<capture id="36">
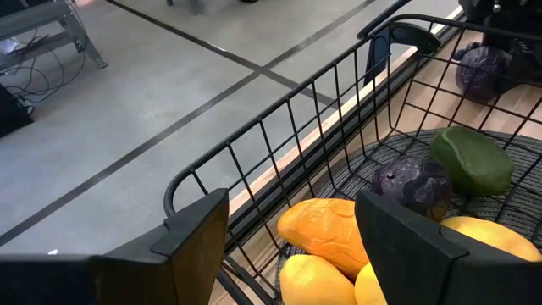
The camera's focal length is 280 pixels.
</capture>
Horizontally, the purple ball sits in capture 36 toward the right.
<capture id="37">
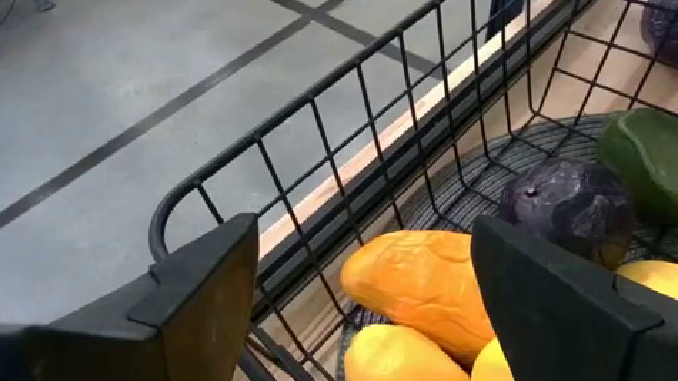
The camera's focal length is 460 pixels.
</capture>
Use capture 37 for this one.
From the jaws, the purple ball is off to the right as seen in the photo.
